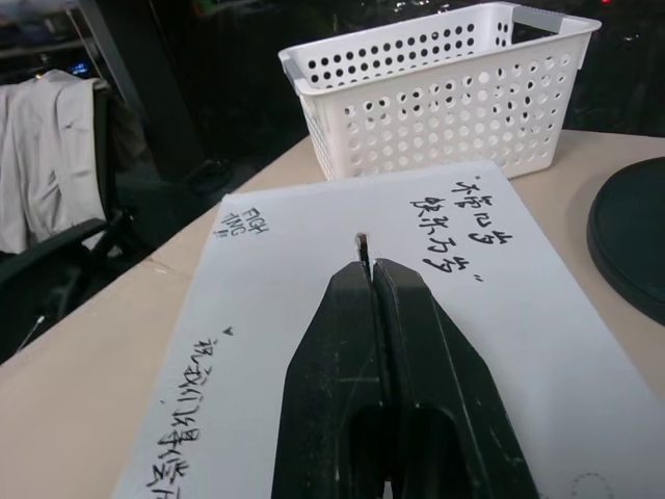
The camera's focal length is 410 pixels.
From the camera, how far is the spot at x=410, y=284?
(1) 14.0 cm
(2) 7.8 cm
(2) 7.8 cm
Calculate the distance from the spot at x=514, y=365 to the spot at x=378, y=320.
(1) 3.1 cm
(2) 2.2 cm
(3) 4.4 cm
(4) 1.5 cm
(3) 4.4 cm
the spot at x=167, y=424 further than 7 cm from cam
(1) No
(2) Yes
(2) Yes
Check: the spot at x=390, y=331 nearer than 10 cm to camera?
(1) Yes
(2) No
(1) Yes
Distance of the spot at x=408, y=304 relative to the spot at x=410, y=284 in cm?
0.7 cm
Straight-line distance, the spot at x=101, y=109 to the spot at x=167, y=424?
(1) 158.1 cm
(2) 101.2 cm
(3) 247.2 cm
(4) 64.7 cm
(2) 101.2 cm
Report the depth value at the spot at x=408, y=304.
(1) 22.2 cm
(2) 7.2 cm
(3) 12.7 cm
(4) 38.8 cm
(2) 7.2 cm
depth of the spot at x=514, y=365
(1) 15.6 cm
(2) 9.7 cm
(2) 9.7 cm
